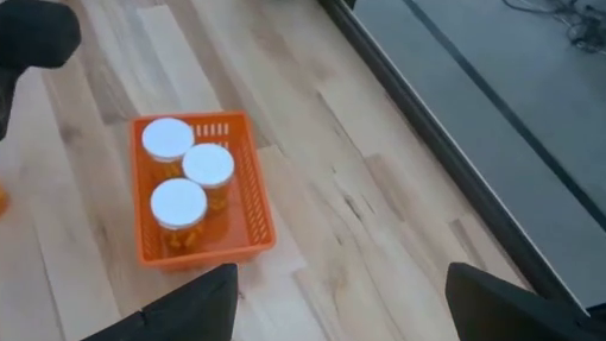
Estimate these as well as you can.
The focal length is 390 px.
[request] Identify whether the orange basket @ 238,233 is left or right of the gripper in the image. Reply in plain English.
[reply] From what I can see, left.
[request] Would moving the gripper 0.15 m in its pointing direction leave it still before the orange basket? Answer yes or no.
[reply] yes
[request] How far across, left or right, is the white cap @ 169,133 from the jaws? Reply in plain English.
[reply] It's 0.136 m left.
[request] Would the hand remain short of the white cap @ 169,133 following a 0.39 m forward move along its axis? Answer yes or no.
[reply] no
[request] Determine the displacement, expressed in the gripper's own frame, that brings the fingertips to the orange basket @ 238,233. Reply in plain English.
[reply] Shift 0.080 m left, 0.103 m down and 0.261 m forward.
